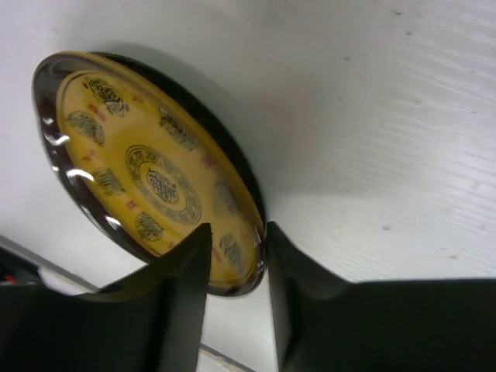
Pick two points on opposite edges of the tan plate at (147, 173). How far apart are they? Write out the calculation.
True span ≈ 14.8 cm
Edges: (37, 69), (258, 278)
Apparent span = √((258 − 37)² + (278 − 69)²) = 304 px
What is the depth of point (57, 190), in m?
0.251
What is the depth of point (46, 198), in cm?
26.6
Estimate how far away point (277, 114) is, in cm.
13.6
